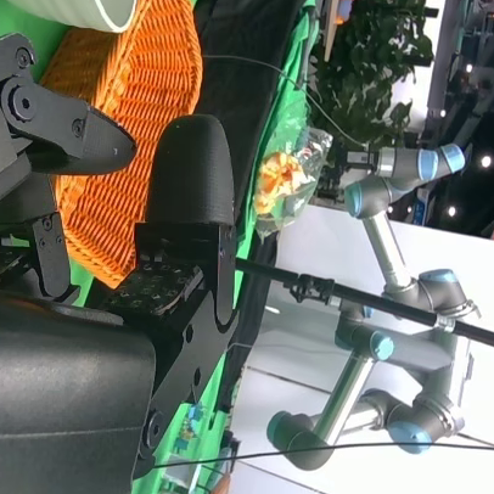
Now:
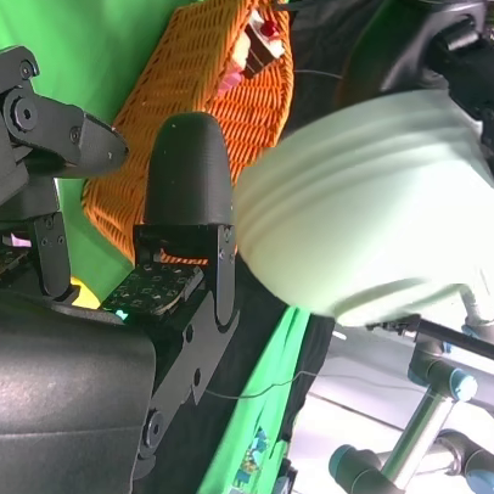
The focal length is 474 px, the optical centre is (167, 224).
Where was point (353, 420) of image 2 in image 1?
[285, 387]
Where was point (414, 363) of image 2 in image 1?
[339, 330]
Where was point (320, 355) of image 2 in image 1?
[254, 328]
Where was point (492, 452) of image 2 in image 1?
[409, 404]
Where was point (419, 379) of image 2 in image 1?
[344, 344]
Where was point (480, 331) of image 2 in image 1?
[396, 297]
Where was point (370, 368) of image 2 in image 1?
[301, 338]
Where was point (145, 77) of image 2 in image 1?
[55, 59]
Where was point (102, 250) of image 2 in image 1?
hidden
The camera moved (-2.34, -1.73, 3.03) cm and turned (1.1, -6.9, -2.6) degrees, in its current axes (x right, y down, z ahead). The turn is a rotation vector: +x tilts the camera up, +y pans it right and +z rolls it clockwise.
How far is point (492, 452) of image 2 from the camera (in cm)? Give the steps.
In image 1: (409, 404)
Lens distortion: too large to triangulate
Depth by eye: about 140.0 cm
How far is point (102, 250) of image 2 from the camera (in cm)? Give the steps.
In image 1: hidden, so can't triangulate
Depth by eye: about 41.6 cm
